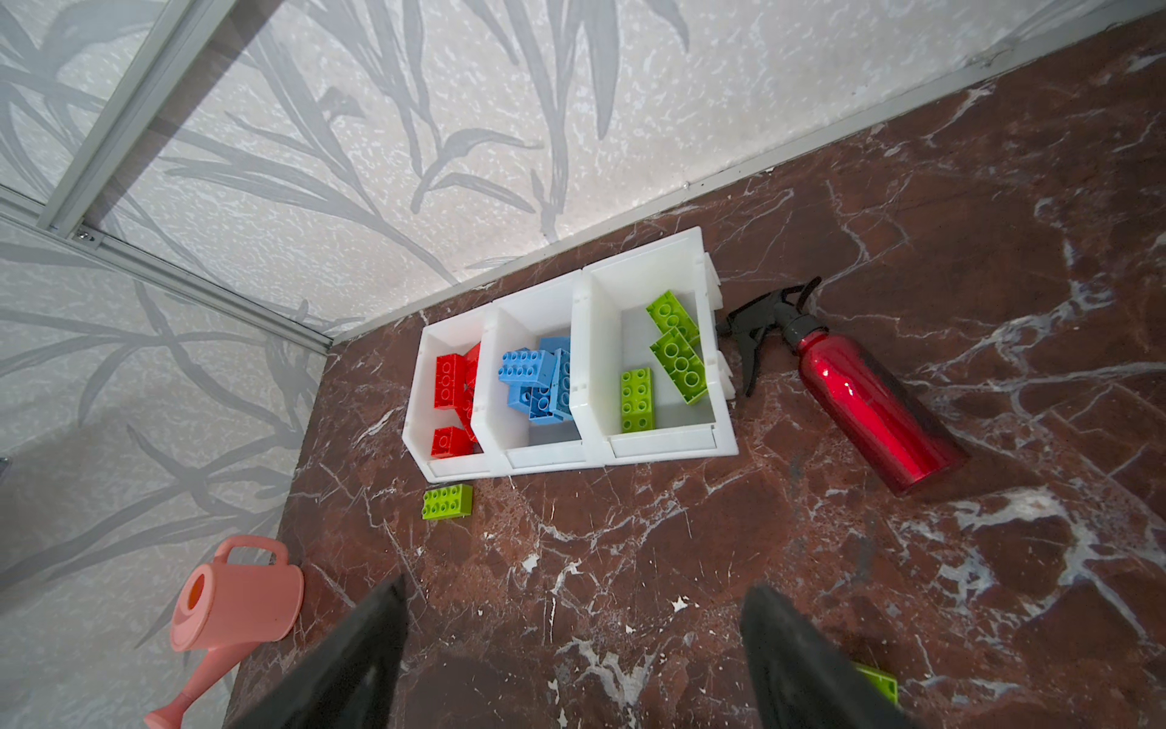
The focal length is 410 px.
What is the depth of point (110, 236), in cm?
64.0
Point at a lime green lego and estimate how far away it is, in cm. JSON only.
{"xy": [447, 502], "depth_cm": 49.1}
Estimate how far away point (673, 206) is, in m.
0.490
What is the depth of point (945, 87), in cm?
37.9
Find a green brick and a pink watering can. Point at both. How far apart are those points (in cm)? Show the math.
Green brick: pixel (674, 353), depth ≈ 39.5 cm
Pink watering can: pixel (237, 609), depth ≈ 54.0 cm
Offset in the image plane ≈ 62.0 cm
Depth offset = 54.0 - 39.5 = 14.5 cm
Total distance = sqrt(offset in the image plane^2 + depth offset^2) = sqrt(62.0^2 + 14.5^2) = 63.7 cm
